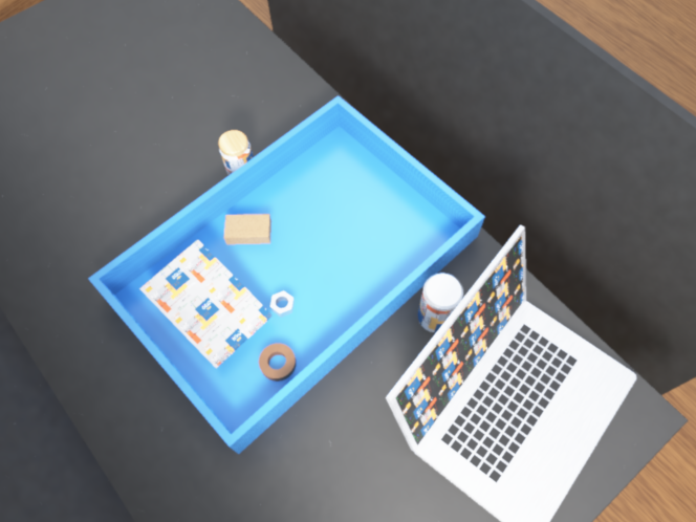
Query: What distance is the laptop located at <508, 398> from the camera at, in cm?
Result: approximately 99.4 centimeters
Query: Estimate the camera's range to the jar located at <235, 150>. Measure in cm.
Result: approximately 113.7 centimeters
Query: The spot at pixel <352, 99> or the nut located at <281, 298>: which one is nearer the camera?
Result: the nut located at <281, 298>
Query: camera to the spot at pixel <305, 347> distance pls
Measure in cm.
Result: approximately 105.6 centimeters
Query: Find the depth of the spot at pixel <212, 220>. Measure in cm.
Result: approximately 117.7 centimeters
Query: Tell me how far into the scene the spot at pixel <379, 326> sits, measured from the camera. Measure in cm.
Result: approximately 107.3 centimeters
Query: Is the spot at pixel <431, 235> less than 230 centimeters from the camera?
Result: yep
